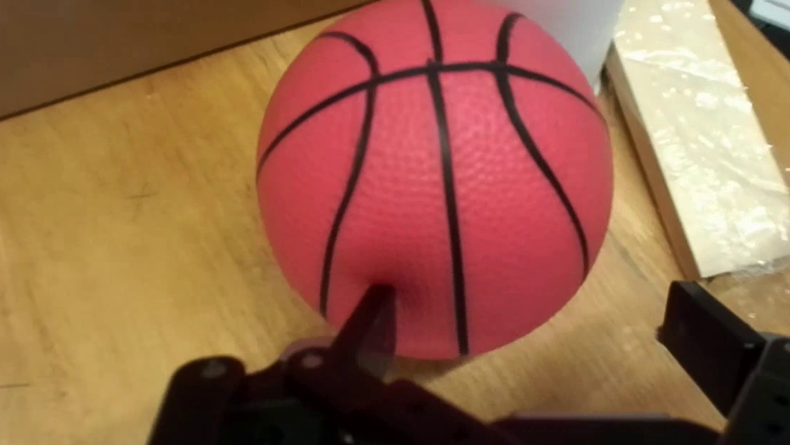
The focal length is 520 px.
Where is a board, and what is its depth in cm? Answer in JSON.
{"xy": [697, 137], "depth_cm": 23.2}
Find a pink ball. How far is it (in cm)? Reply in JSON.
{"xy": [429, 179], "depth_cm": 13.4}
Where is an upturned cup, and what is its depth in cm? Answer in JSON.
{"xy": [564, 15], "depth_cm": 19.1}
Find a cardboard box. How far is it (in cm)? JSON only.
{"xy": [158, 23], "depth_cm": 23.2}
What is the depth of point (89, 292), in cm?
21.8
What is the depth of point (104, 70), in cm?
24.2
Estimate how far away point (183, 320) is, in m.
0.216
